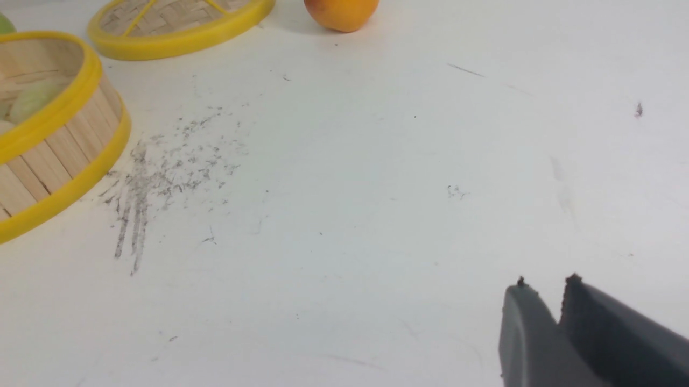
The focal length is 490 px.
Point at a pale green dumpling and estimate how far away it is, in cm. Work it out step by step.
Location: (36, 95)
Opposite edges: (9, 116), (55, 82)
Apparent size = sqrt((55 - 9)**2 + (116 - 82)**2) = 57 px
True size ~ 4.5 cm
Distance = focal length * true size / apparent size = 490 * 4.5 / 57 = 38.7 cm
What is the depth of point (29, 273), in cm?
32.3
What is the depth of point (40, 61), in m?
0.460
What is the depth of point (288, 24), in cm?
54.4
